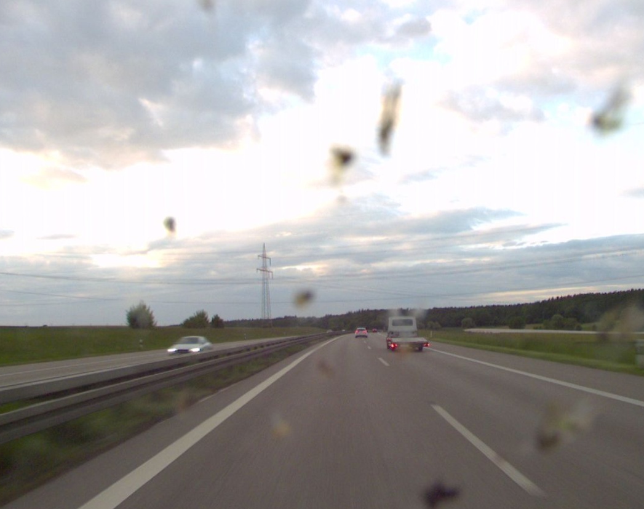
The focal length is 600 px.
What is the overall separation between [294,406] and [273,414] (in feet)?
3.83

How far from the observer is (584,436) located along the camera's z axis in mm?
7991

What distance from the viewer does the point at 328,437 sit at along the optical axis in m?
8.05

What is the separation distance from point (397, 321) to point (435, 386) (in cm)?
2397

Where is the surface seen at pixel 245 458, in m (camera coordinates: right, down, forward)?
(-0.92, 2.41, 6.92)

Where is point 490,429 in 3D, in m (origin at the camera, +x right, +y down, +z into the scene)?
(2.48, 2.55, 8.53)

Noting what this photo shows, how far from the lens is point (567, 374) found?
1769 cm

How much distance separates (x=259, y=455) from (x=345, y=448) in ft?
3.58

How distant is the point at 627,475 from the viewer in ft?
19.0

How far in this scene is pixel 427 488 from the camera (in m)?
5.37

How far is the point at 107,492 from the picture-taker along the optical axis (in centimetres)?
542

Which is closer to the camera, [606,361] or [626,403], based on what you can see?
[626,403]

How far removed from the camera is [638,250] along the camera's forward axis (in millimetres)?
18656

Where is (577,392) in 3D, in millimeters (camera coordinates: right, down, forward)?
(5649, 3042, 12859)

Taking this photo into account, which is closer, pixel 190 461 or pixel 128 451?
pixel 190 461

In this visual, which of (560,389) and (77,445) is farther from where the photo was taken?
(560,389)

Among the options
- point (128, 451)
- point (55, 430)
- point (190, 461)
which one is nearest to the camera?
point (190, 461)

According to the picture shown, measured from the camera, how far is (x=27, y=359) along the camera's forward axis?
3874 cm

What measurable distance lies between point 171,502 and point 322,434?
3462mm

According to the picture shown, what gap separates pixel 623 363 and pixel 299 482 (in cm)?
1988

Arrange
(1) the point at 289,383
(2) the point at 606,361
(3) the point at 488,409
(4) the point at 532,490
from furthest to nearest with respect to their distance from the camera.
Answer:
(2) the point at 606,361, (1) the point at 289,383, (3) the point at 488,409, (4) the point at 532,490

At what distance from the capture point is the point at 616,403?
11.1 metres

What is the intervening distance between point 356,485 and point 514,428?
3945 mm
